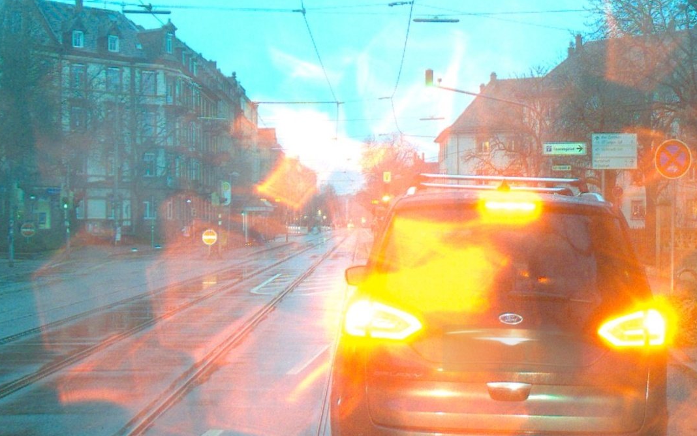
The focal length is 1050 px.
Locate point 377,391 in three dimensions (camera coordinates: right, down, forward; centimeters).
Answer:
(14, 81, 516)

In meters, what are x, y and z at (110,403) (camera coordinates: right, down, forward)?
(-2.05, 1.54, 9.43)

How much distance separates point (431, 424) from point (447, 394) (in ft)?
0.52

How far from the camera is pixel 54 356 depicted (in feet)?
43.1

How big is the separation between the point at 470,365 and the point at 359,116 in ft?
140

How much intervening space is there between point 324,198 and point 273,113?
428 cm

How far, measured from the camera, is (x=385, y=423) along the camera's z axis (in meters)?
5.16

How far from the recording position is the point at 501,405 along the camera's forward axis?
506 centimetres

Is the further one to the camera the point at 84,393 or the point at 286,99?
the point at 286,99

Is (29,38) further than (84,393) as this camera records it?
Yes

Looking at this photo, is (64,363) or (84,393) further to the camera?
(64,363)

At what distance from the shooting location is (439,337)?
200 inches

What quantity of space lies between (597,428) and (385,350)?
111 centimetres

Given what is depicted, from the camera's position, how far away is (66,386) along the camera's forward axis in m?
10.6

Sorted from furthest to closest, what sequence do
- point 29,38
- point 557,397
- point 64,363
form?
point 29,38, point 64,363, point 557,397

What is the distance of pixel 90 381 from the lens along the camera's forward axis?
10734 millimetres

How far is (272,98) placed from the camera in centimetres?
4759

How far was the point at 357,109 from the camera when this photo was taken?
157 feet

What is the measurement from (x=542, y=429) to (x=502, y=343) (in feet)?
1.43

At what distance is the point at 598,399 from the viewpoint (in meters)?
5.02

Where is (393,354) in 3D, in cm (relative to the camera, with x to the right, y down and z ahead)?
(22, 64, 519)

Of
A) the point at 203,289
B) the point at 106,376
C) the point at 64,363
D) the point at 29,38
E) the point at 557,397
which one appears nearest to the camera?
the point at 557,397

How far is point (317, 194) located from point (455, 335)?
42.7 m
